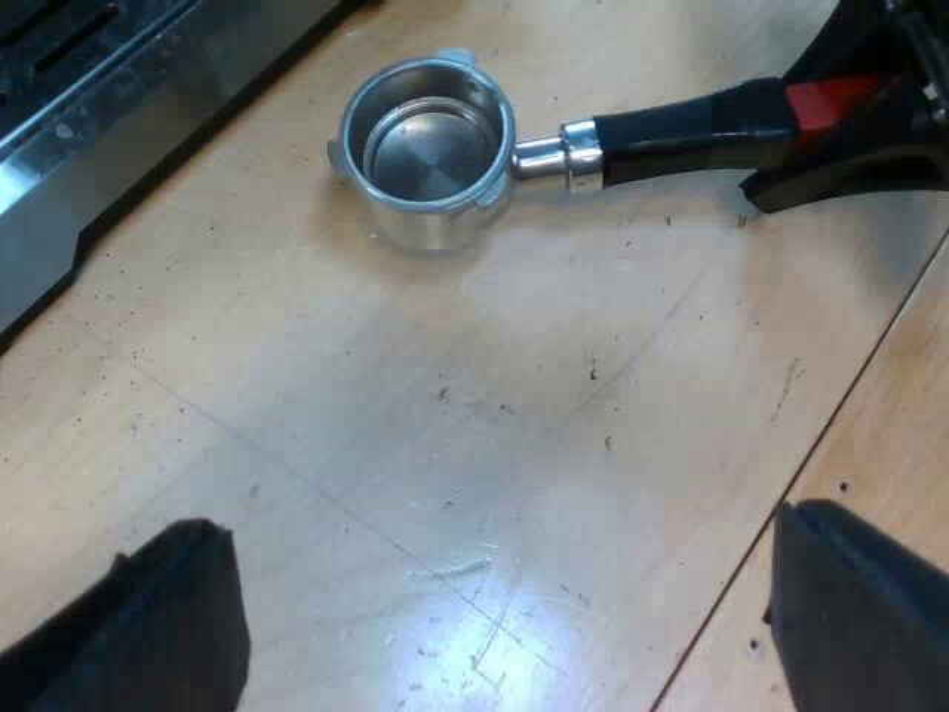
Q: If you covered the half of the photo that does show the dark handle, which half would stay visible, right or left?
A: Left
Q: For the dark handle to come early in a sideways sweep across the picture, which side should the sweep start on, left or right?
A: Right
